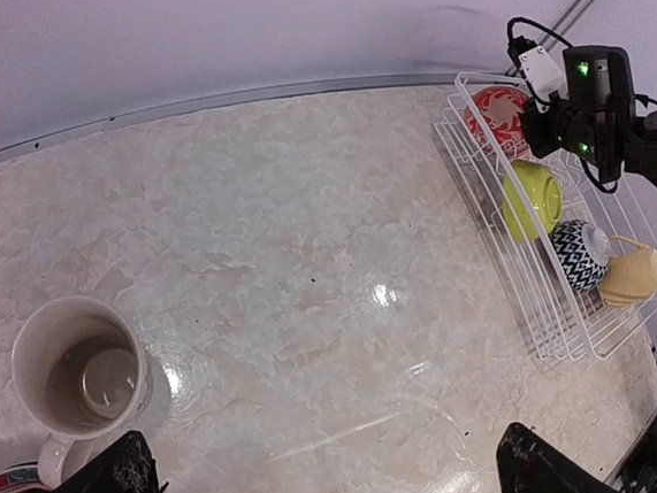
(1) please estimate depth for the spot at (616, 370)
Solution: approximately 0.530 m
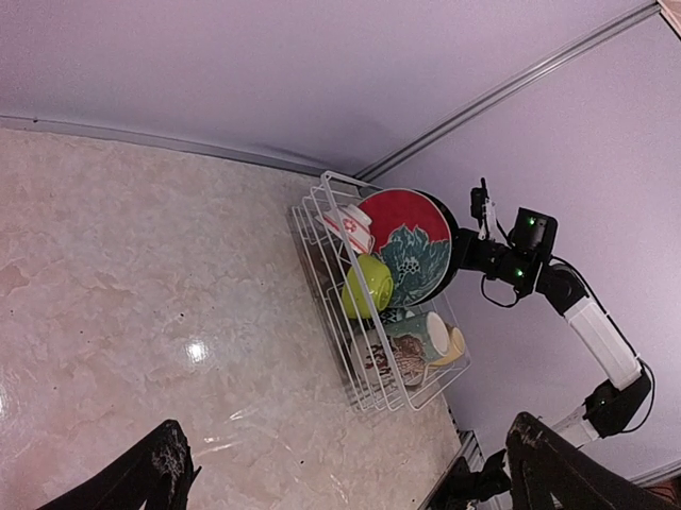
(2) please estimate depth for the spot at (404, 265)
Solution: approximately 0.669 m
